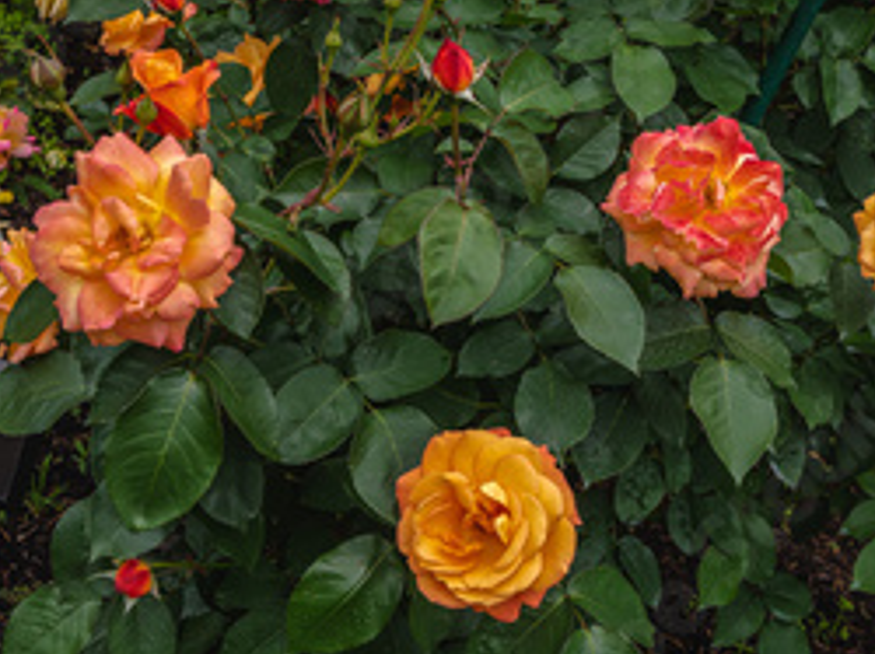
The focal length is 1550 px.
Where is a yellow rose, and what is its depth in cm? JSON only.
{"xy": [488, 522], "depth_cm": 68.3}
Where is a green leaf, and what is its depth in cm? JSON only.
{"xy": [162, 452], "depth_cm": 67.5}
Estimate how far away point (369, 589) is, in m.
0.731
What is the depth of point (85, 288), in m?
0.647
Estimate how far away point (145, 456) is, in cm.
67.3
